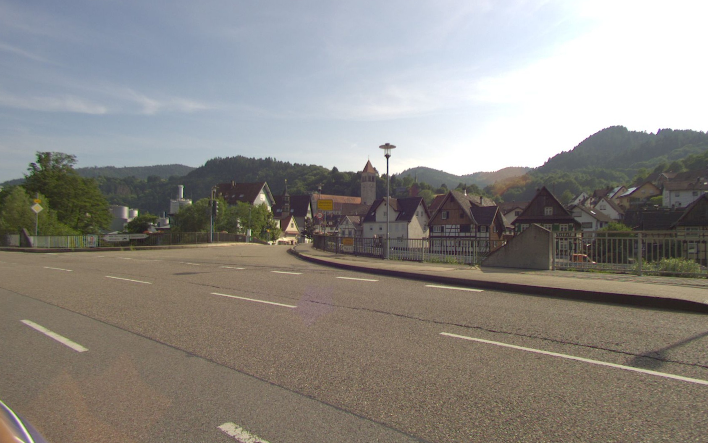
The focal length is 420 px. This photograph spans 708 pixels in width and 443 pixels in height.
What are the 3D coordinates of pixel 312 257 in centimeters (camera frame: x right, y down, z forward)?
(-198, 168, 2013)

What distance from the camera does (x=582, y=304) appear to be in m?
7.77

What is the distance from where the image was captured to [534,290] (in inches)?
354

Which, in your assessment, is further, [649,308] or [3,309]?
[3,309]

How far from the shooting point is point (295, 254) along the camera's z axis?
2379 cm

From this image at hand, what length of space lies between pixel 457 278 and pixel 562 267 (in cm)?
417

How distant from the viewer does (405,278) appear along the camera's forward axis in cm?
1212

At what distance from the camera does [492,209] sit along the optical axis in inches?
2905

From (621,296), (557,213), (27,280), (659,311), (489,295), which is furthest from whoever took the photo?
(557,213)

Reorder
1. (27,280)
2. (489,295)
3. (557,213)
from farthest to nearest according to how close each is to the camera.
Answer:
(557,213) > (27,280) > (489,295)

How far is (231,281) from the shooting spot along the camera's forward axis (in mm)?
11840

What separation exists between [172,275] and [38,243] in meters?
25.1

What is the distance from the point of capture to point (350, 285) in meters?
10.9

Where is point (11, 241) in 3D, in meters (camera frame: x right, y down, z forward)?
(-27.79, 1.53, 34.32)

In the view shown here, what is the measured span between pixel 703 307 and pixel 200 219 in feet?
251

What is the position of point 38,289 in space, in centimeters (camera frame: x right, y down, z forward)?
(-801, 168, 1071)

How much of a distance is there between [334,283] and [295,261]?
9370 millimetres

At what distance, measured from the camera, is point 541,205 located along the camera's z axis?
68124 millimetres

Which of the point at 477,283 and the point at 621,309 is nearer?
the point at 621,309

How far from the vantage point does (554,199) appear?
6709 centimetres

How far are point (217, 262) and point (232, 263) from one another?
837 mm

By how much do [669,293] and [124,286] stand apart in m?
12.5

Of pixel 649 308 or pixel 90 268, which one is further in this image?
pixel 90 268
